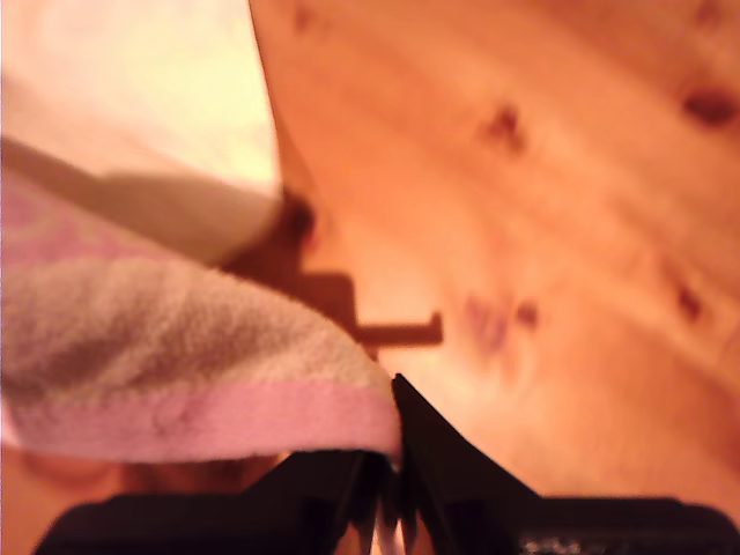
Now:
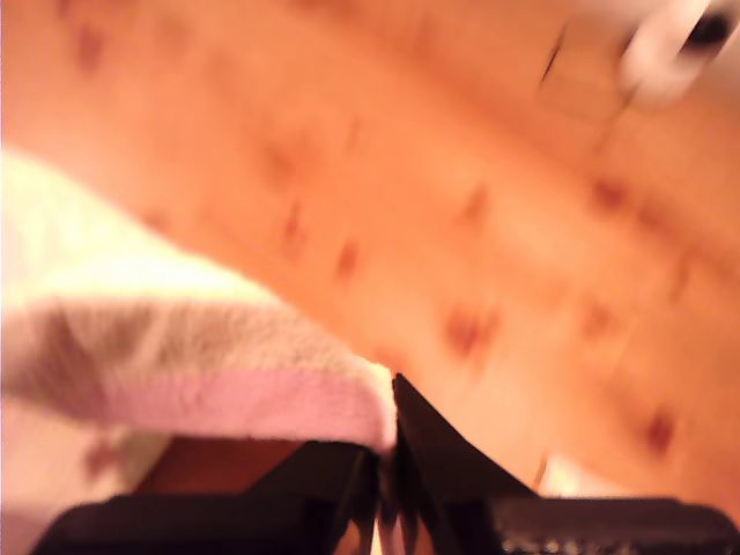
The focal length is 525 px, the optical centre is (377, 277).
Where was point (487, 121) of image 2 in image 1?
out of view
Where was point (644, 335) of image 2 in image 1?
out of view
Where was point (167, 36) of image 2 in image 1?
out of view
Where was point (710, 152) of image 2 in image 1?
out of view
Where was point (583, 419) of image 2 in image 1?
[655, 469]
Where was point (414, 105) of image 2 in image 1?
out of view
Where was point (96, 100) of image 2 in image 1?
out of view
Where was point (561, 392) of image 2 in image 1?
[624, 431]
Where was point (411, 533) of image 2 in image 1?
on the gripper
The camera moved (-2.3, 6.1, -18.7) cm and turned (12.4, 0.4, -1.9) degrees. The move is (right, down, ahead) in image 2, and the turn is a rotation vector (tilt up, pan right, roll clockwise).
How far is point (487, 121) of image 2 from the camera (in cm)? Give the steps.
In image 1: out of view, so can't triangulate
Depth ~ 57.1 cm
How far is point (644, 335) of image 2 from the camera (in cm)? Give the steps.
In image 1: out of view, so can't triangulate
Depth ~ 51.0 cm
